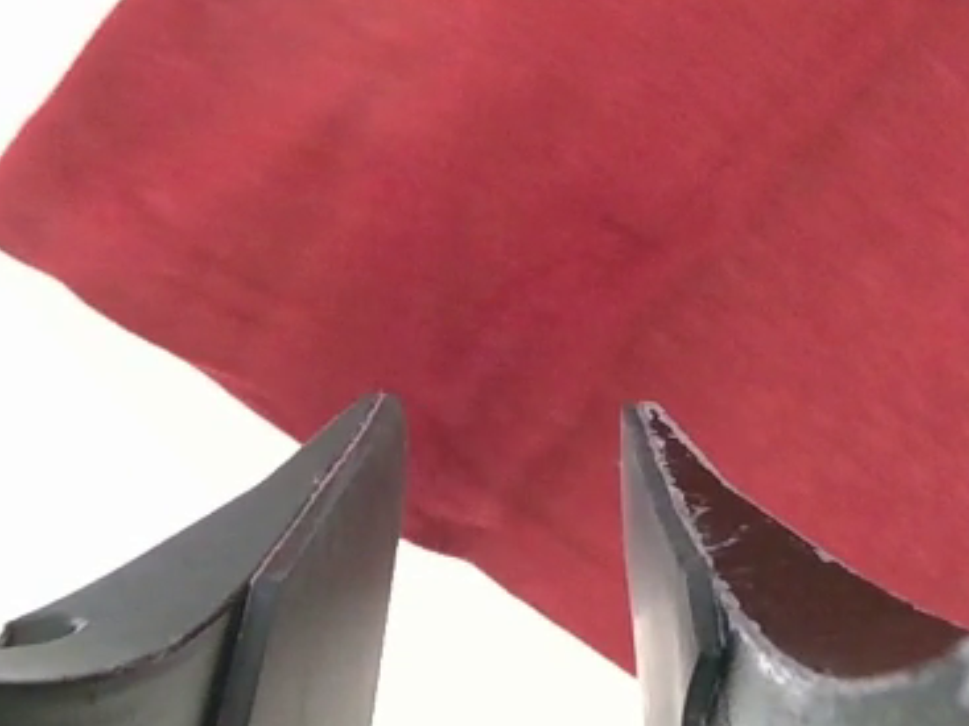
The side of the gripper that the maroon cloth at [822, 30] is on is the right.
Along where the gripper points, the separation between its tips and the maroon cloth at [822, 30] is 8cm.
